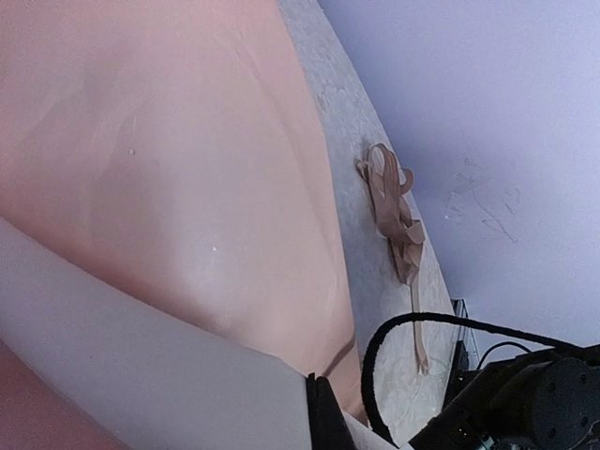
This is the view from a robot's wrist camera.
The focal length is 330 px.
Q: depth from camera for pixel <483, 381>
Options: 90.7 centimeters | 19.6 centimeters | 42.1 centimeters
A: 19.6 centimeters
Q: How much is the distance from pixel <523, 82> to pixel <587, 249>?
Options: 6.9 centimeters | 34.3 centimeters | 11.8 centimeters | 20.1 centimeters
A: 34.3 centimeters
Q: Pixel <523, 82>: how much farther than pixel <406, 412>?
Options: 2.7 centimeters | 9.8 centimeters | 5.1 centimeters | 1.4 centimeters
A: 9.8 centimeters
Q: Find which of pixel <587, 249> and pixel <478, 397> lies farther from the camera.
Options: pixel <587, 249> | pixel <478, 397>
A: pixel <587, 249>
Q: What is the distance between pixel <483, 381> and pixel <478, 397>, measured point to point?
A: 1.4 centimeters.
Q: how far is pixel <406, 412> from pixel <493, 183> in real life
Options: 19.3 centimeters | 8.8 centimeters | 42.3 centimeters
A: 42.3 centimeters
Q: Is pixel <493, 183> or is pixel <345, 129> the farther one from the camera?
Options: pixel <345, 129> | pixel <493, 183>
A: pixel <493, 183>
